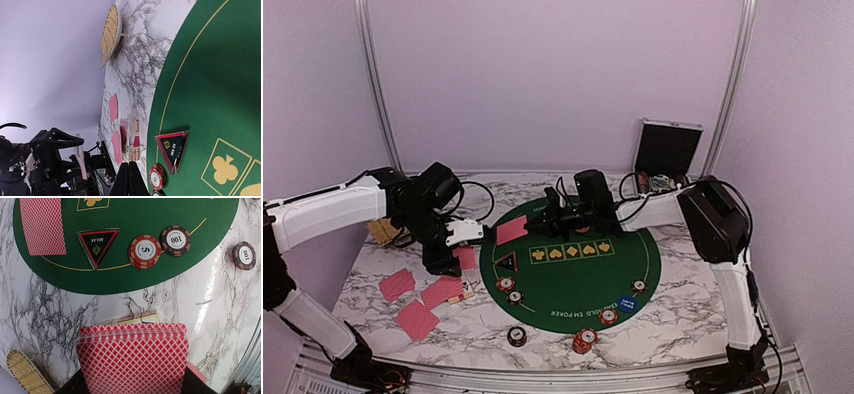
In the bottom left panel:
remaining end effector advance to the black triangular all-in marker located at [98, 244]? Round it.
14 cm
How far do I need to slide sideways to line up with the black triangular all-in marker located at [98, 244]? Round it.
5 cm to the left
